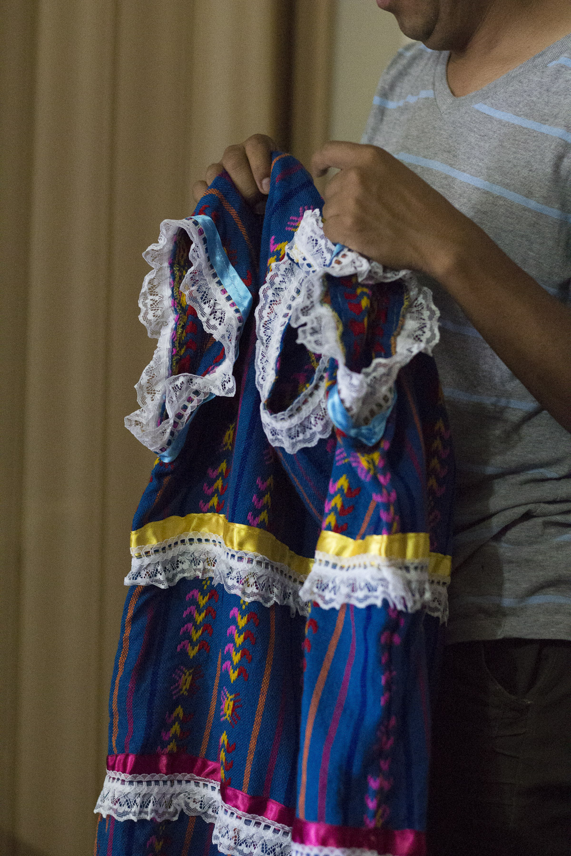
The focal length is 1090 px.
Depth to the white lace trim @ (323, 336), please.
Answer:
77.6 centimetres
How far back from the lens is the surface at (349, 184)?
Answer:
82.2 centimetres
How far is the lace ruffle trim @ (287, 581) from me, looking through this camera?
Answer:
90.9 centimetres
